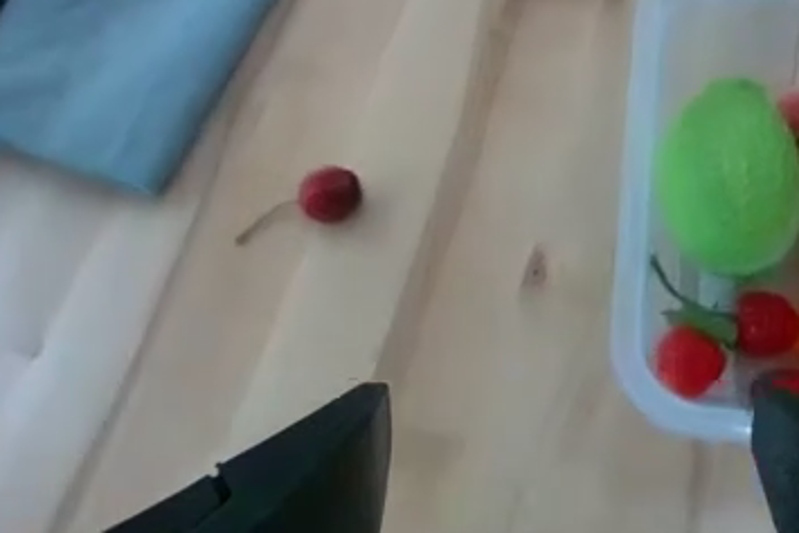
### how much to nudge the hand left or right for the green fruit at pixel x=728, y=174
Right 6.0 cm.

